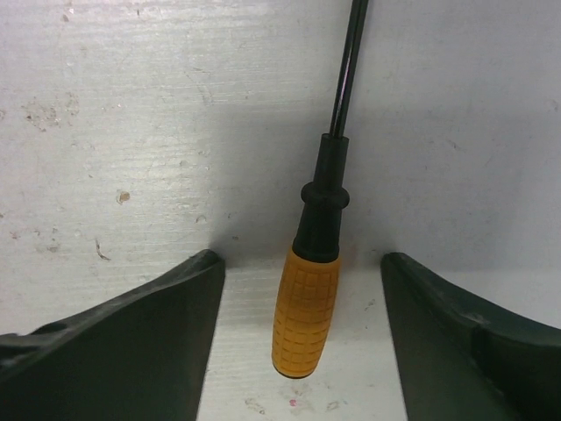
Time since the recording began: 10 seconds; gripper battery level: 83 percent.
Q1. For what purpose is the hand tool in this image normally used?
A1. It appears to be a screwdriver, which is normally used to tighten or loosen screws.

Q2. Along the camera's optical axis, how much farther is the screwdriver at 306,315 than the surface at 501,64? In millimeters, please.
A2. 26mm.

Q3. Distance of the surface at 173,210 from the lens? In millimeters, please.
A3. 144mm.

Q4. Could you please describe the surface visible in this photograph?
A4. The surface is flat and pale grey, with scattered scuffs and small marks.

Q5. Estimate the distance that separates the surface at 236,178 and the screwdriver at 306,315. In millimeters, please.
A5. 55mm.

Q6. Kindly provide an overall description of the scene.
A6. A tool resembling a screwdriver, with an orange and black handle and a dark shaft, lies on a pale grey, marked surface. Its shaft extends beyond the top edge of the image. Two dark gripper fingers appear at the lower left and lower right, on either side of the handle.

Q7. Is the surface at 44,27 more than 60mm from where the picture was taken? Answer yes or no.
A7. Yes.

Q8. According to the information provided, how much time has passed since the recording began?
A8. 10 seconds.

